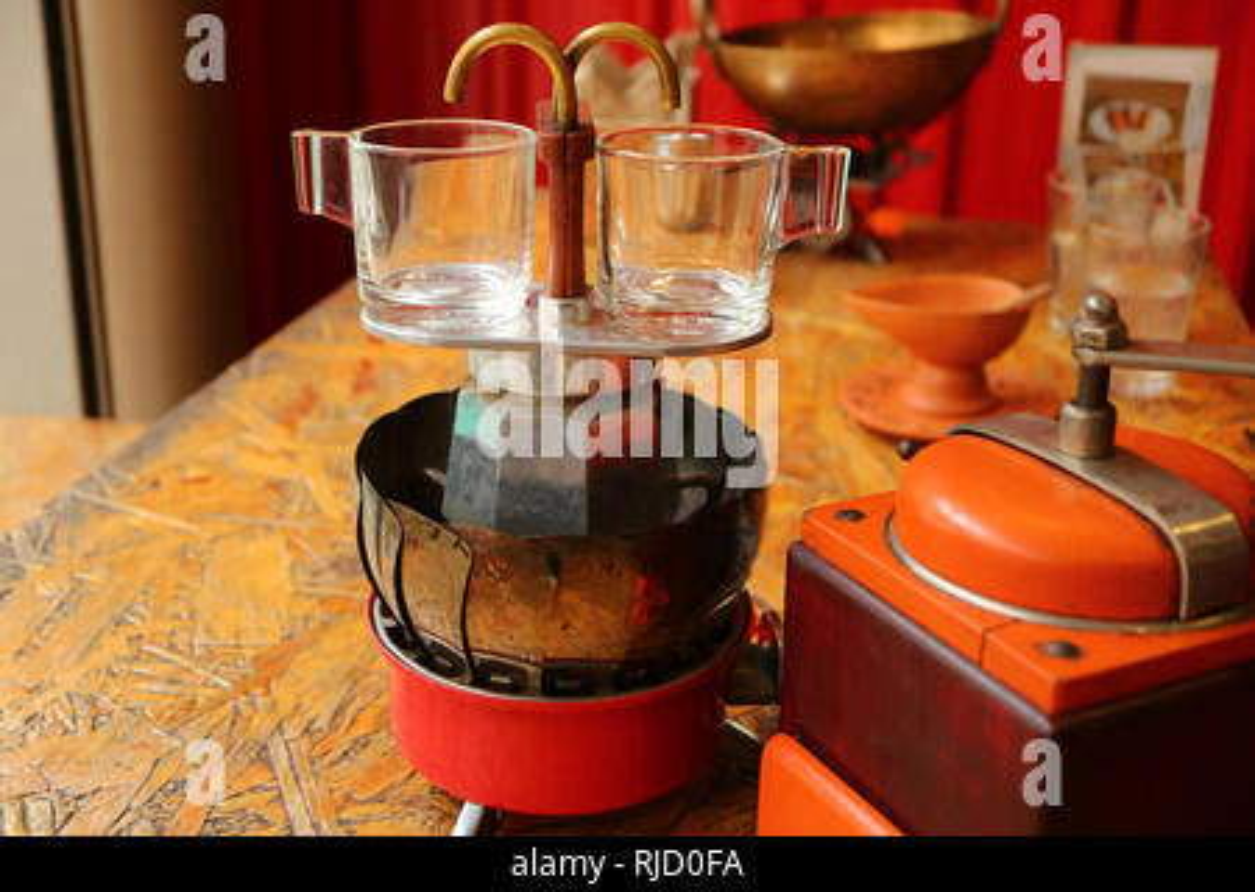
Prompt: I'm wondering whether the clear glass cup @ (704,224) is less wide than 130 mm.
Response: yes

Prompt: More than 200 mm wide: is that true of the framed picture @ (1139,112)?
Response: no

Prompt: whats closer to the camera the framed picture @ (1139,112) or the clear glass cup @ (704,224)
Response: clear glass cup

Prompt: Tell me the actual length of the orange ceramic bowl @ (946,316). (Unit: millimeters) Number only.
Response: 92

